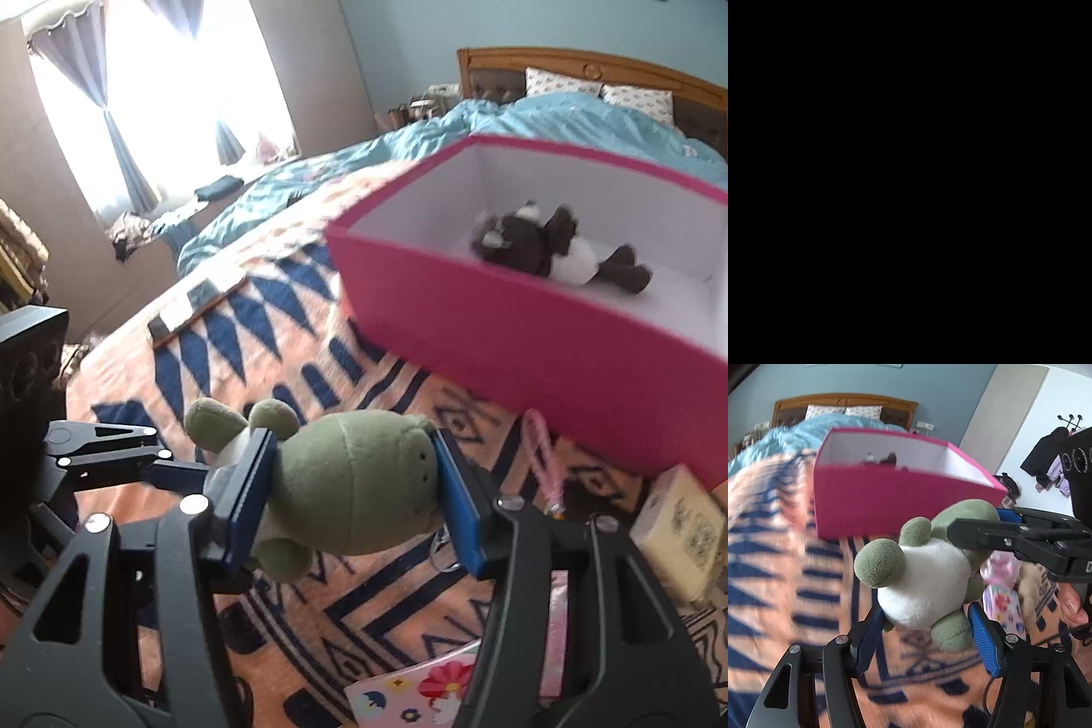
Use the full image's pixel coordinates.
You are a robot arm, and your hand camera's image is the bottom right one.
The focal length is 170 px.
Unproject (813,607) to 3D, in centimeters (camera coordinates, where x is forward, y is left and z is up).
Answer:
(14.9, 10.0, -6.0)

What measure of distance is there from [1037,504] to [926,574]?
176.8 centimetres

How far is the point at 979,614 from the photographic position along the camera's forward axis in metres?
0.090

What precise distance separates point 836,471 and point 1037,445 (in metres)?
1.878

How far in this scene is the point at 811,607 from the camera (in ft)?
0.486

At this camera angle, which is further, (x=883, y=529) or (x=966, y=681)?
(x=883, y=529)

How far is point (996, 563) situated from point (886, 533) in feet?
0.529

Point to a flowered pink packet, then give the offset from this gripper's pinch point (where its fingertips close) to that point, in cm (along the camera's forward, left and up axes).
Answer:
[1004, 604], offset (5.5, -10.3, -2.4)

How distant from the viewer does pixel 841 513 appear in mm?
194

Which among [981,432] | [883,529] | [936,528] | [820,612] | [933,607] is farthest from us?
[981,432]

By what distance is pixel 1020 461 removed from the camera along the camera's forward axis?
1408mm

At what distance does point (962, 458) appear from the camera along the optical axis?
0.348 m

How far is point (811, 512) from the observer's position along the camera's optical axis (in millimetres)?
246

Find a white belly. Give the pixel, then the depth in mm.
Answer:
[926, 582], 96 mm

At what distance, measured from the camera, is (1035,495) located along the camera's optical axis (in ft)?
4.313

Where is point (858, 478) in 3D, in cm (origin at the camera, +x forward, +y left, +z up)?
(16.7, 5.5, 7.1)

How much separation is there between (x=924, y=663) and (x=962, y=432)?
2.713m

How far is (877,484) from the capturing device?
0.181 metres

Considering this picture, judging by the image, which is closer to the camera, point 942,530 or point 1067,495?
point 942,530
